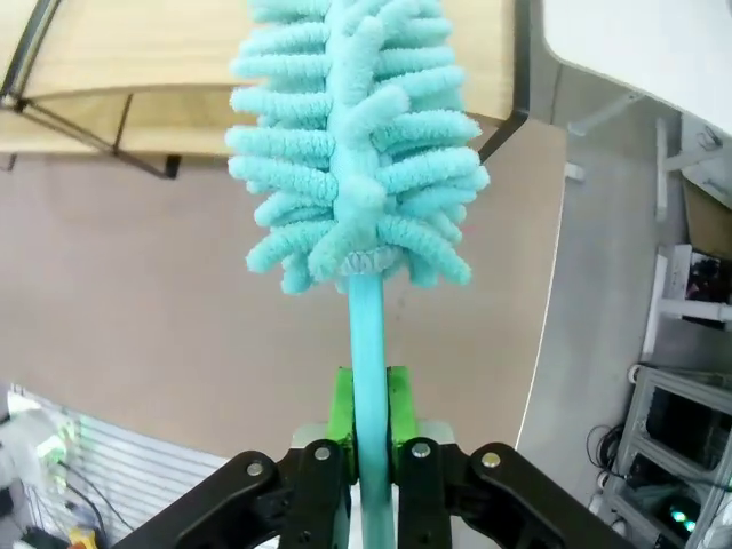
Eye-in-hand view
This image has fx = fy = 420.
(1) Checking: how far is the surface at x=117, y=49 from my camera right now? (Unit: m) Just the number.
Solution: 0.238
(2) Which one's nearer, the surface at x=137, y=63 or the teal duster located at x=355, y=148?
Solution: teal duster located at x=355, y=148
(3) Depth ordering question: the surface at x=660, y=137 in front of the surface at x=343, y=315 relative to the camera?
Solution: No.
(4) Figure out whether the surface at x=109, y=368 or the surface at x=428, y=130 is nearer the camera.
Solution: surface at x=428, y=130
